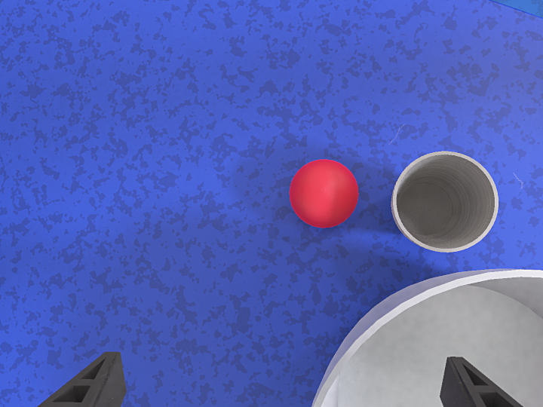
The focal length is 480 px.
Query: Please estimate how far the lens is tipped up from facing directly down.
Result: 9°
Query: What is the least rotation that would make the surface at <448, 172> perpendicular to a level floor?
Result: 9°
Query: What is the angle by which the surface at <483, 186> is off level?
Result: 86°
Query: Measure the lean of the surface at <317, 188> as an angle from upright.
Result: 81°
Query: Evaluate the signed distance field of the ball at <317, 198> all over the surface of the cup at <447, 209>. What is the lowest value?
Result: 2.1 cm
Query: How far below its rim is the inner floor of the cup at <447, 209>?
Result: 5.8 cm
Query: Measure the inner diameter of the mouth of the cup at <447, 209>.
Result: 4.9 cm
